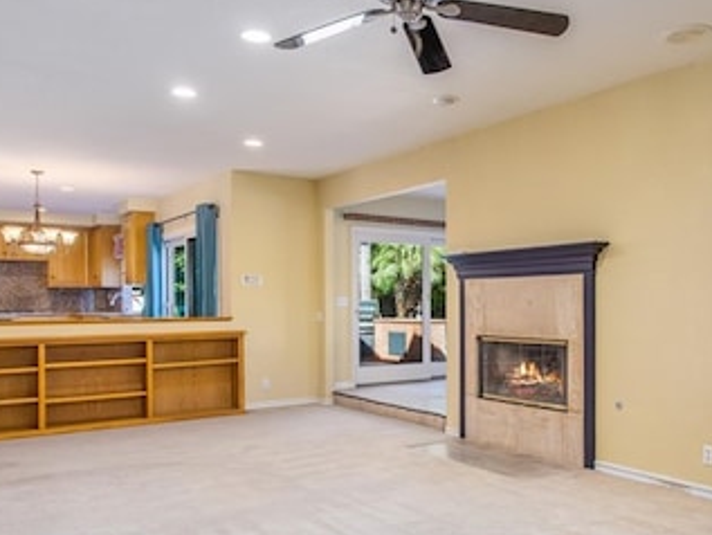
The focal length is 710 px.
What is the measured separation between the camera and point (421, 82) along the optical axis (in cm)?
487

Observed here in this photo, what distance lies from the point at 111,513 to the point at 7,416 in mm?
3314

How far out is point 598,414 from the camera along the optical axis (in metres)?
4.71

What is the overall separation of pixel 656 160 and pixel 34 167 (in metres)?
6.45

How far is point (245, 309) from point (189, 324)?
0.66 m

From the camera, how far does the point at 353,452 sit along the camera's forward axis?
5550 mm

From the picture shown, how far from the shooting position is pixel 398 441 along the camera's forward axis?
5.92 m

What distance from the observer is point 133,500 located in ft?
14.7

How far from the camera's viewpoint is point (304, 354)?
8.55 m

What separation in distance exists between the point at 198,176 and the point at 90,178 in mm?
1215

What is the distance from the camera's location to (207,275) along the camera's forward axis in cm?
860

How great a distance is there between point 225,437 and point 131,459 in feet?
3.26

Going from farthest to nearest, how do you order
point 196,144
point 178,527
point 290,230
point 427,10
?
point 290,230
point 196,144
point 178,527
point 427,10

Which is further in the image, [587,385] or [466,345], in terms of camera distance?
[466,345]

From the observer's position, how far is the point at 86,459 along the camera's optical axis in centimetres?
570

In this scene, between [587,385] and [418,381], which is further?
[418,381]

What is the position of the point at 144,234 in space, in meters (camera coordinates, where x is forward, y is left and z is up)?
(10.54, 2.87, 0.42)

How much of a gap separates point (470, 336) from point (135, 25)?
10.9 feet

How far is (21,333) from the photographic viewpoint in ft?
23.0

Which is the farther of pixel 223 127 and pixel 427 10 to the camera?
pixel 223 127

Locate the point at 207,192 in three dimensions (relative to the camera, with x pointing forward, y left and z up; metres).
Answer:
(8.91, 1.70, 0.87)

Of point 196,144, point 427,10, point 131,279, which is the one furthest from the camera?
point 131,279

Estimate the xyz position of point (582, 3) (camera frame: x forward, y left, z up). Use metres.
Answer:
(3.46, -1.13, 1.30)
